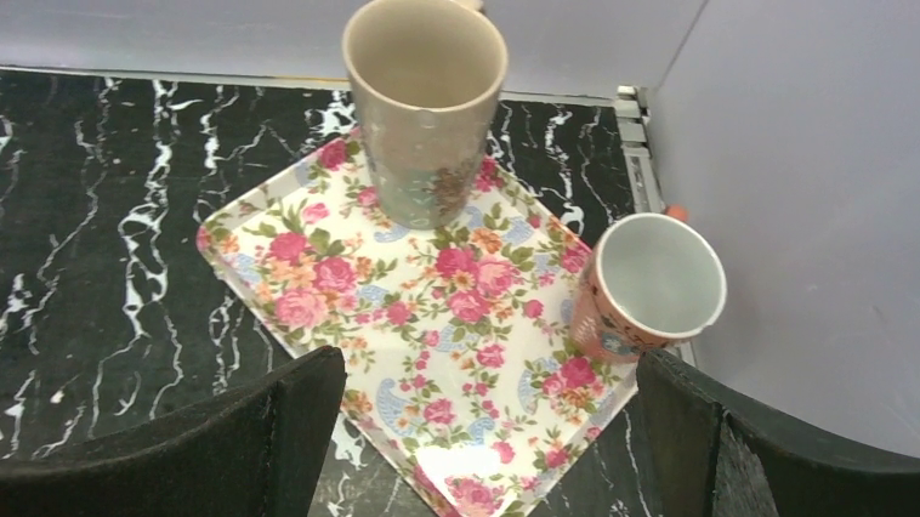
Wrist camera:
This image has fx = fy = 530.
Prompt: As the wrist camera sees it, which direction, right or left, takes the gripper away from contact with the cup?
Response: right

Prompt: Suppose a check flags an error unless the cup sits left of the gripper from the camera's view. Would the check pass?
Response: yes

